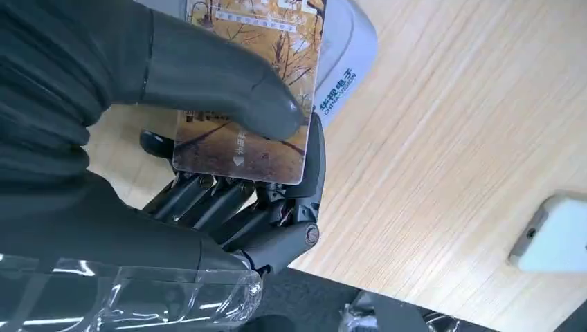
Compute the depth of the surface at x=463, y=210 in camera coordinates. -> 9.4 inches
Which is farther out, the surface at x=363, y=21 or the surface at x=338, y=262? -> the surface at x=338, y=262
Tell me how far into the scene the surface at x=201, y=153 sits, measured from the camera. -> 4.6 inches
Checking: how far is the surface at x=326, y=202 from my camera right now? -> 7.7 inches
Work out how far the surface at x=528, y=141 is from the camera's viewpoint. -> 8.8 inches
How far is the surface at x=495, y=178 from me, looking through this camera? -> 9.2 inches
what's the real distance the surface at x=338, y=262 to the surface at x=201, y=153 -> 6.0 inches
